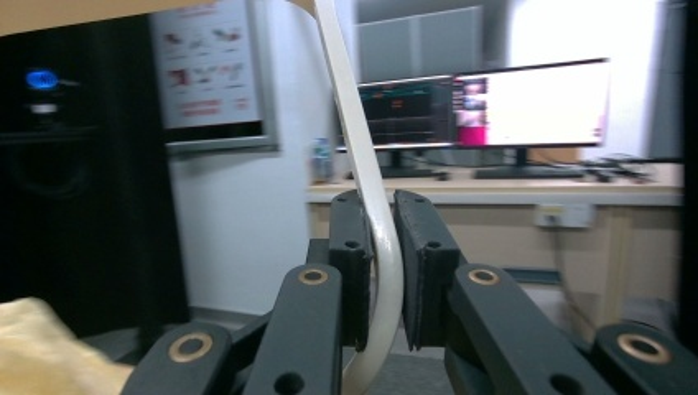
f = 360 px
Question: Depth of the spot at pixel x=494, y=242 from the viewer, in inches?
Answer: About 54.0 inches from the camera.

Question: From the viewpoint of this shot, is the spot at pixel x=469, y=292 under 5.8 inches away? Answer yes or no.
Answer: yes

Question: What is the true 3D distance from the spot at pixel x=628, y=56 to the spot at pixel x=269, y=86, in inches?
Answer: Looks like 66.0 inches.

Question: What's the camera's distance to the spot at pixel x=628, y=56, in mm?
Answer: Around 1676 millimetres.

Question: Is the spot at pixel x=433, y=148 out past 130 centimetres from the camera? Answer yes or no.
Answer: yes

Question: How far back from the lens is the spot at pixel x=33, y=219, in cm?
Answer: Roughly 130.6 centimetres.

